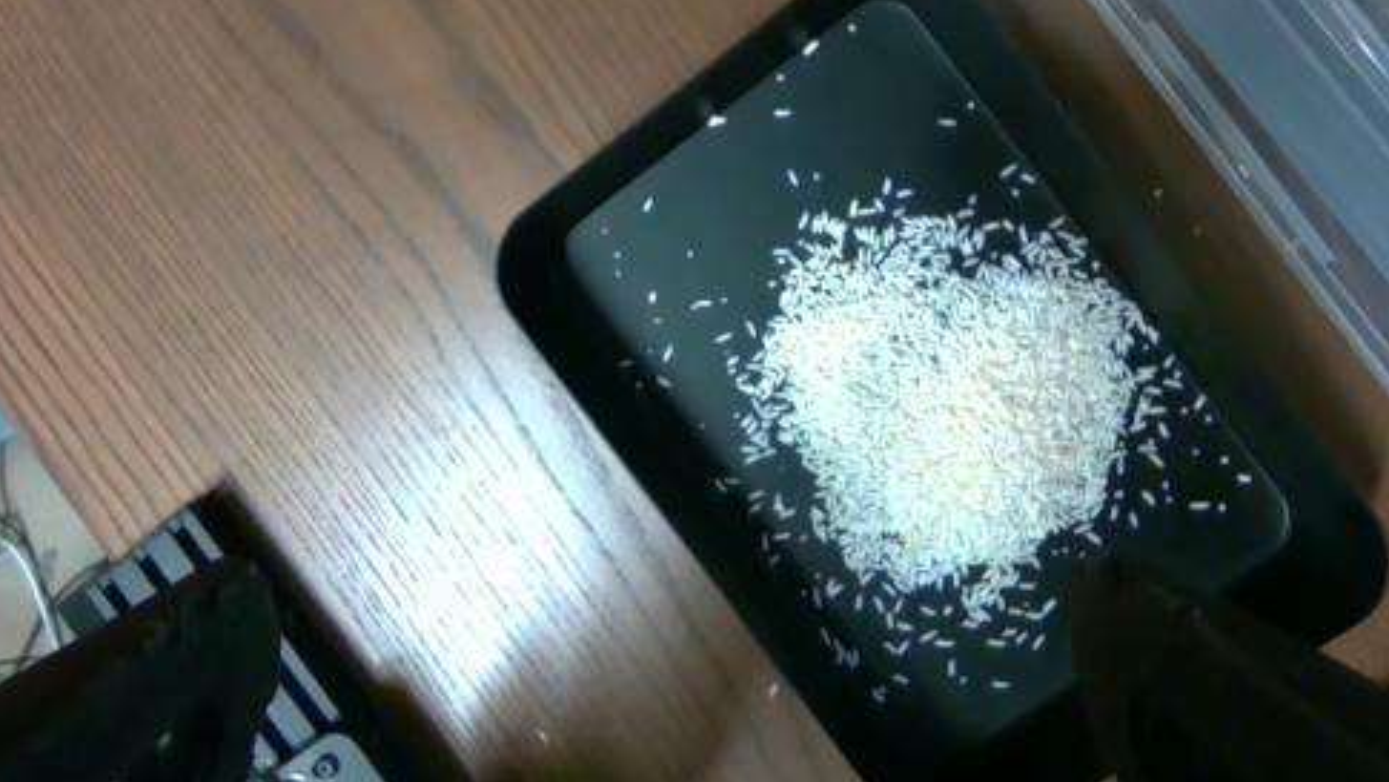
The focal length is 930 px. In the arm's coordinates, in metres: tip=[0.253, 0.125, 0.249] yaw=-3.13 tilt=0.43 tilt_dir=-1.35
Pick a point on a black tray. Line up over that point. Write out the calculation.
Black tray: at (637, 256)
Going straight down, the gripper lands at: (728, 334)
Gap right in the picture ~ -0.035 m
Gap up in the picture ~ 0.029 m
Picture right, in the arm's axes = (cos(yaw), sin(yaw)) = (cos(-3.13), sin(-3.13)) = (-1.000, -0.012)
Picture up, in the arm's axes = (-sin(yaw), cos(yaw)) = (0.012, -1.000)
Move = gap right * picture right + gap up * picture up = -0.035 * (-1.000, -0.012) + 0.029 * (0.012, -1.000) = (0.035, -0.029) m
New position = tip + move = (0.253, 0.125) + (0.035, -0.029) = (0.288, 0.096) m
Distance to move = sqrt(0.035**2 + (-0.029)**2) = 0.045 m
Lined up already (within 0.02 m)? 0.045 >= 0.02, so no
